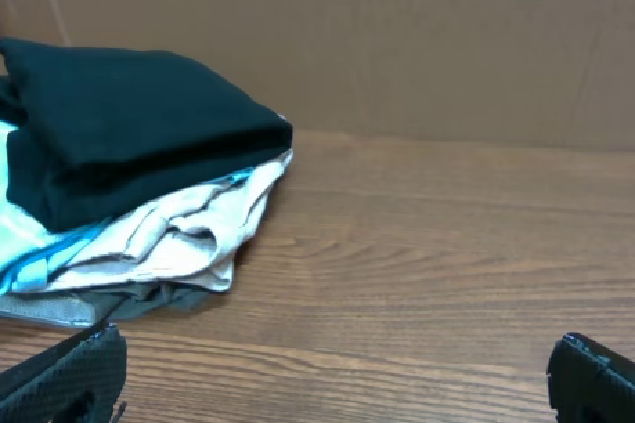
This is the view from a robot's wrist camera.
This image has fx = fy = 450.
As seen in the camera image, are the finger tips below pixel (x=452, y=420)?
No.
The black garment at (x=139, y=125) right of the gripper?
No.
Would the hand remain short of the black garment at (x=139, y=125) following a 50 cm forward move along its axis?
No.
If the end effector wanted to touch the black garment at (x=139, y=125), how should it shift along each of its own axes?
Left 15.1 cm, down 3.0 cm, forward 24.9 cm.
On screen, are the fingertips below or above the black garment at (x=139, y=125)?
Below.
